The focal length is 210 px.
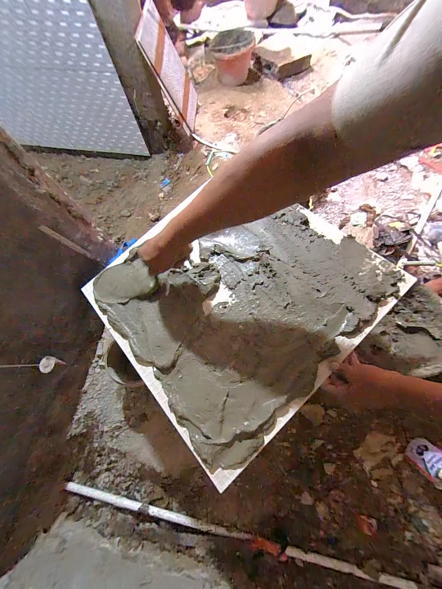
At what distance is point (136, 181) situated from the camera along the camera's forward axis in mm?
1315

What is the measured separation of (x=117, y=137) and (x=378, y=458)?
6.389 ft

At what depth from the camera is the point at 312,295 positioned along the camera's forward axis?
1.624 feet

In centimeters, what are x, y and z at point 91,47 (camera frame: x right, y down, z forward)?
(-52.5, -100.5, 87.9)

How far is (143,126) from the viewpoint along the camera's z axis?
115.8 centimetres

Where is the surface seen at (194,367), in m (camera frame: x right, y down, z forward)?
(-0.059, 0.167, 0.483)

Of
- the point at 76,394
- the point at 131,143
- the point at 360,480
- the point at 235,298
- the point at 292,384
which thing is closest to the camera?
the point at 292,384

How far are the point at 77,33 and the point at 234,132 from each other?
73.2 centimetres

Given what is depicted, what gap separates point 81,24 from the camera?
826mm

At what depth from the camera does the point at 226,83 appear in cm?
128.2

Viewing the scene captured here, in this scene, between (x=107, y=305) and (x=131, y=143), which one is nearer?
(x=107, y=305)

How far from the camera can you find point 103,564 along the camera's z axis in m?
0.75

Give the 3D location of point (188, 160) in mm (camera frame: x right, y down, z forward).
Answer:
(-184, -773, 1232)

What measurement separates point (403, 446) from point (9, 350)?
4.500ft

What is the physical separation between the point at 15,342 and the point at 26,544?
71.7 centimetres

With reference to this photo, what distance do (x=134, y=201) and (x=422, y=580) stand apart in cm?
205.7

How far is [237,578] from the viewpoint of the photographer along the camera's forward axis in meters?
0.78

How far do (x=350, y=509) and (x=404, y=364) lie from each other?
58.6 centimetres

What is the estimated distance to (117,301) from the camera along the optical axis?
0.58 metres

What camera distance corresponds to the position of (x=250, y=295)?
0.52 metres

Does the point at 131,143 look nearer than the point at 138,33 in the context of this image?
No

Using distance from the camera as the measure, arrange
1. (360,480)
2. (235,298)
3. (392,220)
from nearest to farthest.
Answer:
(235,298)
(360,480)
(392,220)

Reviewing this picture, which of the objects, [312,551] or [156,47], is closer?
[312,551]
